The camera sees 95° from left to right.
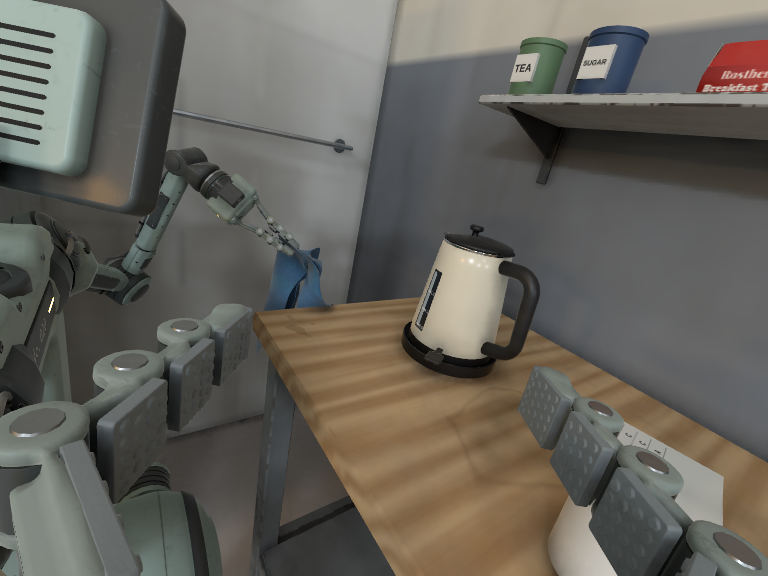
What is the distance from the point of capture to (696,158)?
2.000ft

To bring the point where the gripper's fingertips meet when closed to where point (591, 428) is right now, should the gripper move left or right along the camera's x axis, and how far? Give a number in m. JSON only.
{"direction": "right", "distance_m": 0.062}

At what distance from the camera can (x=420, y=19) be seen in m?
1.141

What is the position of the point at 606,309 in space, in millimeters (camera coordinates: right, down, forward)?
(467, 45, 738)

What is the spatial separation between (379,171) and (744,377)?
1.165 metres

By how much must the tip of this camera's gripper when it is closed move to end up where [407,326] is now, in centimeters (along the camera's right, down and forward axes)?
(4.4, 4.6, 54.6)

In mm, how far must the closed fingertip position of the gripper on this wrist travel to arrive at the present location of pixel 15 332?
301

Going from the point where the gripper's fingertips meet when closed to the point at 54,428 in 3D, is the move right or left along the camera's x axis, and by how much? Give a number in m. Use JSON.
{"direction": "left", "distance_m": 0.065}

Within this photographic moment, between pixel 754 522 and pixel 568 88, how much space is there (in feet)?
2.612

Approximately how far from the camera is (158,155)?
0.316 m

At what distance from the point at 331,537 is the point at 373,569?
0.427 feet

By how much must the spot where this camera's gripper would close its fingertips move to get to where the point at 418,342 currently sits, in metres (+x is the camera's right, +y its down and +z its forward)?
(0.059, 0.067, 0.477)

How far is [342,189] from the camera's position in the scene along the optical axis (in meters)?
1.390

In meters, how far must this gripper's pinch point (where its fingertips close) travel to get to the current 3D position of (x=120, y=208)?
0.294

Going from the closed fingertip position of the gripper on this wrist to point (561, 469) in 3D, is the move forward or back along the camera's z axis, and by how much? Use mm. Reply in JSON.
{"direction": "back", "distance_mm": 31}

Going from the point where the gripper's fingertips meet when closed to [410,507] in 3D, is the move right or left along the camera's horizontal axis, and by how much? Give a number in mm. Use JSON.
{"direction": "right", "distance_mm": 24}

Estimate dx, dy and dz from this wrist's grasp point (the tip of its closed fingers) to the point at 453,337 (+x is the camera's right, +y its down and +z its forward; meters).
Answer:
(0.113, 0.052, 0.437)

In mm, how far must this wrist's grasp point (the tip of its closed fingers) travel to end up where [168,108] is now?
322

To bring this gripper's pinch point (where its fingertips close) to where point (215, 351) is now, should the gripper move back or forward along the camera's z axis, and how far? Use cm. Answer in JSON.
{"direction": "back", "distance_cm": 2.7}

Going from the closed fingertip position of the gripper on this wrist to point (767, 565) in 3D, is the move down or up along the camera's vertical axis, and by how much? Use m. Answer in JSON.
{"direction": "down", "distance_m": 0.027}
